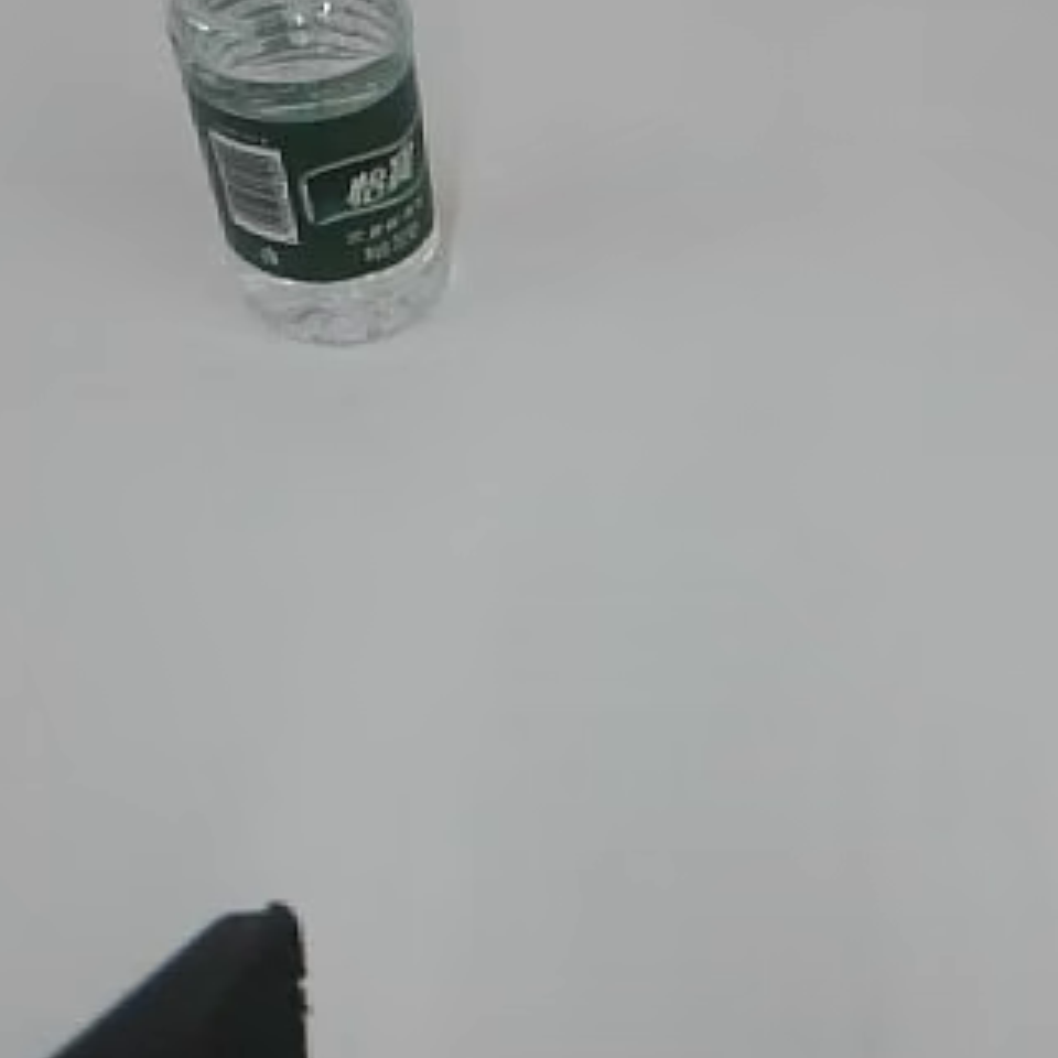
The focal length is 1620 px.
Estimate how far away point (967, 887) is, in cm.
37.0
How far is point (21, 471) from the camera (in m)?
0.416
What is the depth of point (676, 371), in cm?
45.6
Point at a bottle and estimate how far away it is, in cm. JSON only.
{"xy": [305, 120], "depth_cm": 41.1}
